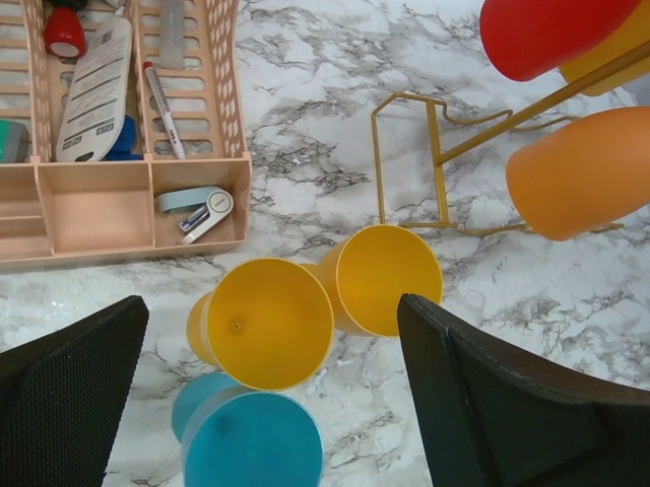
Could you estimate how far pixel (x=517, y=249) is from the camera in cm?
58.9
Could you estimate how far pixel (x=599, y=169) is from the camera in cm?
30.6
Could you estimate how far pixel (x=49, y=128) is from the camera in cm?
37.2
